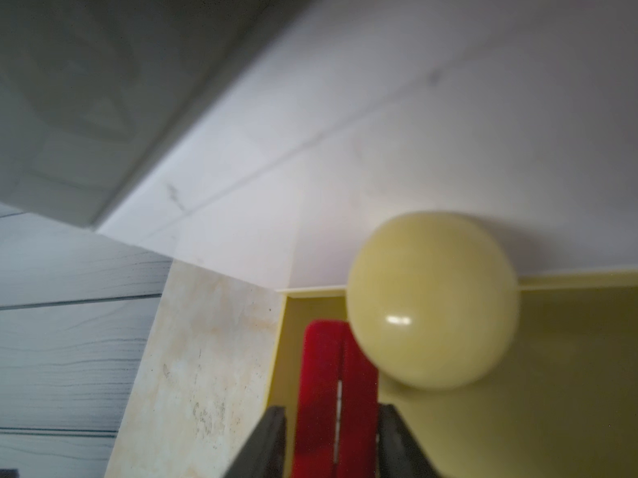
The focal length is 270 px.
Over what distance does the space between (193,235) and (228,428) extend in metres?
0.234

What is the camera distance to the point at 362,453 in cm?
7.4

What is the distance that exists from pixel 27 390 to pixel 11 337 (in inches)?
3.08

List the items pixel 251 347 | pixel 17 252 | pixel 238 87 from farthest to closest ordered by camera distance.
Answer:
pixel 17 252 → pixel 251 347 → pixel 238 87

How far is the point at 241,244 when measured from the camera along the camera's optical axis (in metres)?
0.081

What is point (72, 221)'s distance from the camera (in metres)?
0.081

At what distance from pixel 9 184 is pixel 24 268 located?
0.534 m

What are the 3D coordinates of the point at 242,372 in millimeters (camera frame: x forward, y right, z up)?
(255, -71, -118)

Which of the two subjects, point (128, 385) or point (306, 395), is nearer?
point (306, 395)

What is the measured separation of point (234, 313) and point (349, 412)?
9.69 inches

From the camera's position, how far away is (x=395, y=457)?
66 millimetres

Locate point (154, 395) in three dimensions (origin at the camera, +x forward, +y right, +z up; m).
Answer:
(0.371, -0.223, -0.199)

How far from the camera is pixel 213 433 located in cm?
25.5

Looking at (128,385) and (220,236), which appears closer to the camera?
(220,236)

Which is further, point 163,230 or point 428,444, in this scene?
point 428,444

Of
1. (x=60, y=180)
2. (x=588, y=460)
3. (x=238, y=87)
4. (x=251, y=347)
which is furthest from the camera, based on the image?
(x=251, y=347)

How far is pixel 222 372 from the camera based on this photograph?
278 mm

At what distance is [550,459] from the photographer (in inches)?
3.74

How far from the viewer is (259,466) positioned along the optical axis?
63mm

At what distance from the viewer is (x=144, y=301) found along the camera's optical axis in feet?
1.684

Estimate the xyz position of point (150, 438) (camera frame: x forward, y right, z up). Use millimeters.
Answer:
(343, -214, -236)

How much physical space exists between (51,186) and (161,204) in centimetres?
2.6

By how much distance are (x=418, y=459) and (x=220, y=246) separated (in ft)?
0.247
